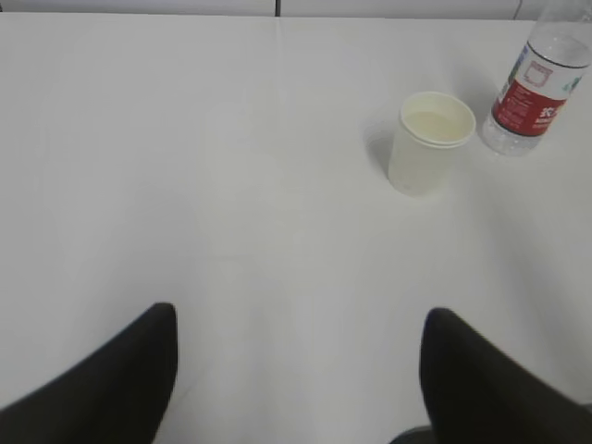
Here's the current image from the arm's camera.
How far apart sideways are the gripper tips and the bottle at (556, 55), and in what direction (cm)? right 22.6 centimetres
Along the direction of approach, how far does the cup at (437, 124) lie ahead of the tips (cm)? 31.3 centimetres
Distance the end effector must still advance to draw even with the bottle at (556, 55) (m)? 0.328 metres
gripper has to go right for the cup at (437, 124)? yes
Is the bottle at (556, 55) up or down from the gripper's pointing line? up
